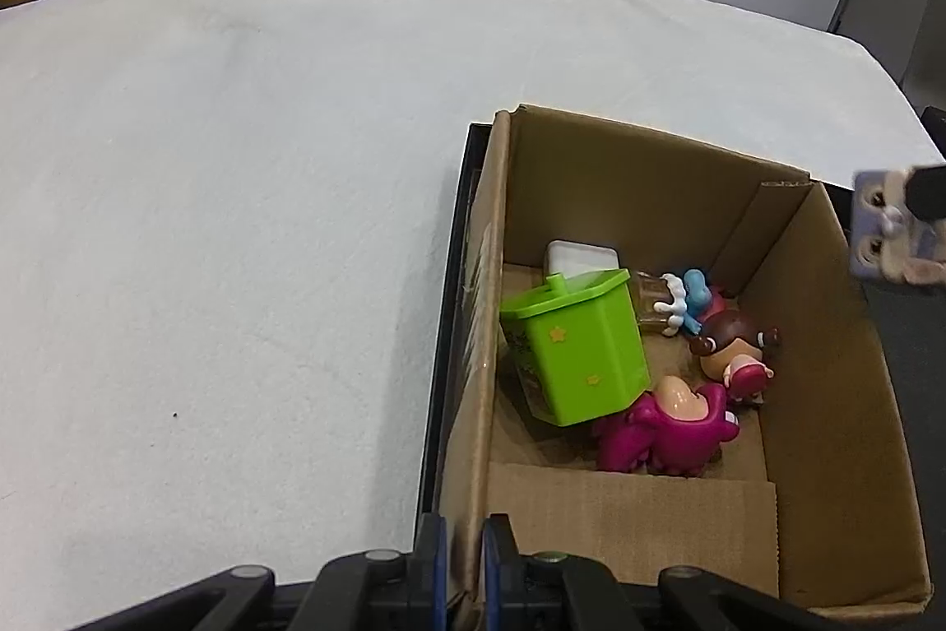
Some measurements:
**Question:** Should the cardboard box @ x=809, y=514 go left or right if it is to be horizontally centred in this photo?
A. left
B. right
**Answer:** A. left

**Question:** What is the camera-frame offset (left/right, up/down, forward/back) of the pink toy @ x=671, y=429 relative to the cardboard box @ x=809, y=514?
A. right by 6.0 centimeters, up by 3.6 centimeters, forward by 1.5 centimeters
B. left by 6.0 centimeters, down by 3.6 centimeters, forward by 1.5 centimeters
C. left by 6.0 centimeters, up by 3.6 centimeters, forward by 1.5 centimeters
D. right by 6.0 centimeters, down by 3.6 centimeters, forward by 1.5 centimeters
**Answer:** C. left by 6.0 centimeters, up by 3.6 centimeters, forward by 1.5 centimeters

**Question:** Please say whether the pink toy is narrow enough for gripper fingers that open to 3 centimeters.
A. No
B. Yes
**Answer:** A. No

